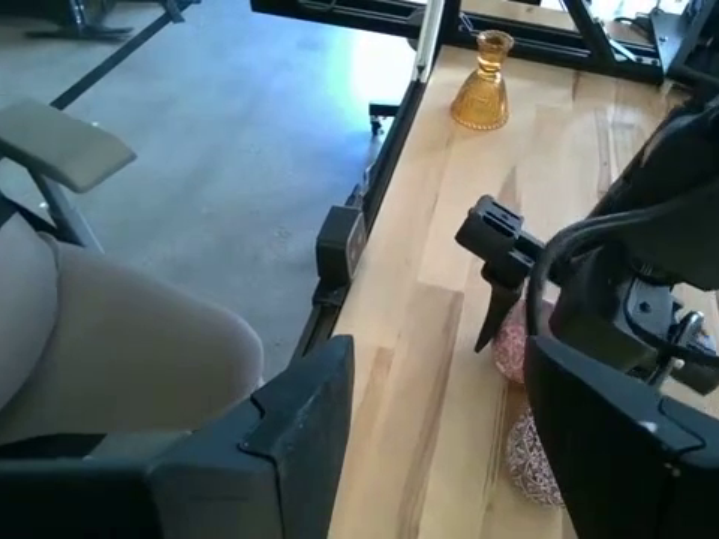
Prompt: What distance separates the spot at (14, 440) from the camera? Measure in cm. Roughly is fine. Answer in JSON.
Response: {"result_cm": 61}

Prompt: Please compute the straight-line distance between the spot at (276, 297) and the spot at (415, 487). Measure in cm. Roughly is fine. Answer in JSON.
Response: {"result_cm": 114}

Prompt: Is the spot at (60, 328) less than 90 cm from the camera? Answer in JSON.
Response: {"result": true}

Prompt: Is the spot at (415, 487) located more distant from the camera compared to the spot at (276, 297)? Answer in JSON.
Response: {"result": false}

Prompt: Out of the spot at (575, 487) and the spot at (213, 473), which is closer in? Answer in JSON.
Response: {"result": "spot at (213, 473)"}

Prompt: The spot at (217, 69) — depth? Measure in cm. Roughly is fine. Answer in JSON.
Response: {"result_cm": 220}

